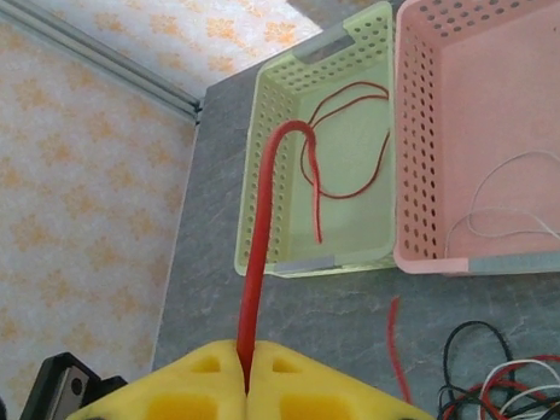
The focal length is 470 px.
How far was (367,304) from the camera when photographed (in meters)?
0.517

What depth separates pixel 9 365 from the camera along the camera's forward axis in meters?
0.660

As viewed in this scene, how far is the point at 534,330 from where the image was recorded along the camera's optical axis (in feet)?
1.329

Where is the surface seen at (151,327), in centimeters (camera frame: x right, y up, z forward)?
(-23.0, -20.9, 83.8)

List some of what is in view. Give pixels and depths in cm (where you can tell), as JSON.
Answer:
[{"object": "green plastic basket", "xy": [343, 39], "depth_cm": 58.0}, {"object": "red strand", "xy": [255, 254]}]

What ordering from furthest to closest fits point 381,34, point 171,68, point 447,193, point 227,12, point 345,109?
1. point 171,68
2. point 227,12
3. point 345,109
4. point 381,34
5. point 447,193

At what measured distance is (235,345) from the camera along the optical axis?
88mm

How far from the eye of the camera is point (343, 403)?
72 millimetres

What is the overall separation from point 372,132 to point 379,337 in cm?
24.0

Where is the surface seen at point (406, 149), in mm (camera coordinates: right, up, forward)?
(121, 59, 459)

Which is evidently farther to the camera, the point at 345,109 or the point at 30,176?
the point at 30,176

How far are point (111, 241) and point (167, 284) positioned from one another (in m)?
0.124

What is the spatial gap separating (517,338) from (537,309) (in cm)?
3.0

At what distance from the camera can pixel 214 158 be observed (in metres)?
0.805

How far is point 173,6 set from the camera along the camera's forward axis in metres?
0.696

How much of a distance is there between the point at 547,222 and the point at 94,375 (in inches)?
15.19

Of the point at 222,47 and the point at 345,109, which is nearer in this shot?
the point at 345,109

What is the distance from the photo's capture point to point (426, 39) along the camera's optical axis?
0.527 m
